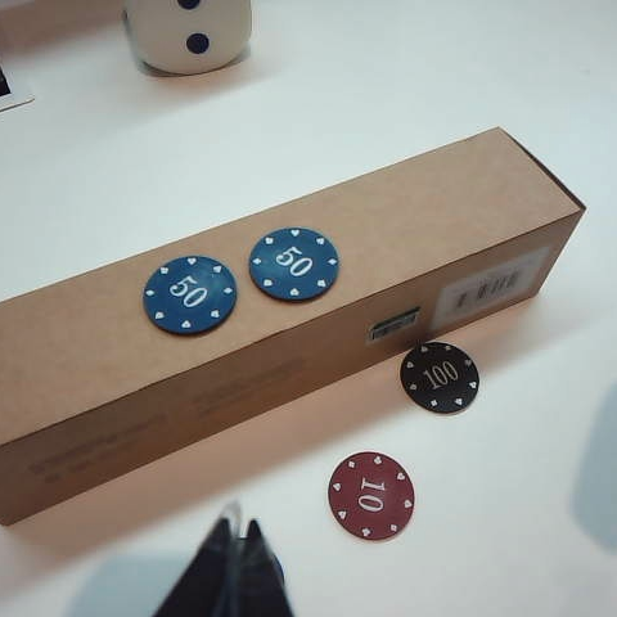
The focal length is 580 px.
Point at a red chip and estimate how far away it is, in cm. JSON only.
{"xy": [372, 495], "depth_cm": 26.3}
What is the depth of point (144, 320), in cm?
23.8
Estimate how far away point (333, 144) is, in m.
0.39
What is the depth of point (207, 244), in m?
0.26
